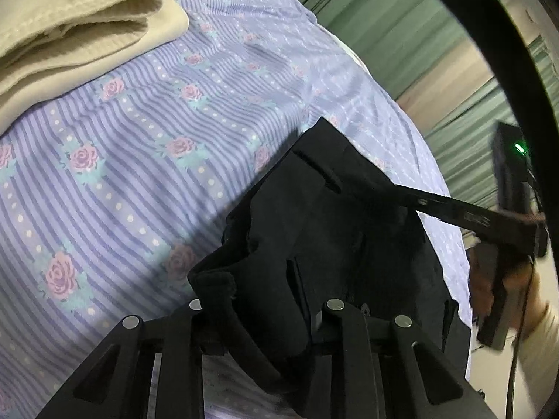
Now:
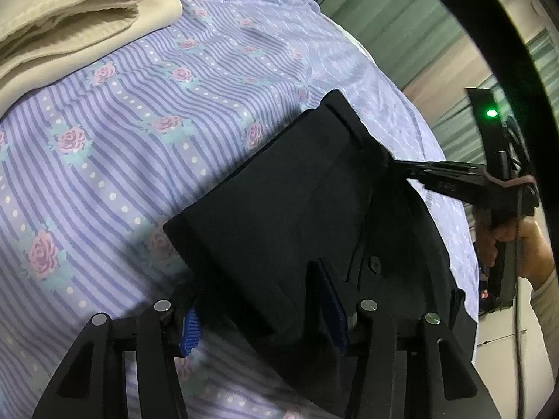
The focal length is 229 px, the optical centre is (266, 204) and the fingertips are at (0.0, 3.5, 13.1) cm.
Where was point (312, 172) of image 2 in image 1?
[309, 192]
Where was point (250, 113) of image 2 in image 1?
[258, 137]
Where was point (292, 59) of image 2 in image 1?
[295, 76]
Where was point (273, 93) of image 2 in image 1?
[279, 115]
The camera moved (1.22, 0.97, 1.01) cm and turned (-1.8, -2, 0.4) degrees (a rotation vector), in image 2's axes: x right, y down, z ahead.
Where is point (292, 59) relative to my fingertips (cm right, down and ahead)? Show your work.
In image 1: (295, 76)
Lens distortion: too large to triangulate
Depth ≈ 25.2 cm
Right of the camera ≈ 3.4 cm
Down from the camera ≈ -18.8 cm
From the fingertips = (right, down, depth) − fingertips = (3.4, -18.8, 25.2) − (0.0, 3.5, 13.1) = (3.4, -22.3, 12.1) cm
Between the fingers? no
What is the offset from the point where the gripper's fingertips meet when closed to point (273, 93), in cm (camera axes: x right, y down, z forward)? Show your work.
In image 1: (279, 115)
Lens distortion: too large to triangulate
Depth ≈ 20.1 cm
Right of the camera ≈ 0.7 cm
Down from the camera ≈ -10.5 cm
From the fingertips = (right, down, depth) − fingertips = (0.7, -10.5, 20.1) − (0.0, 3.5, 13.1) = (0.7, -14.0, 7.0) cm
Between the fingers? no
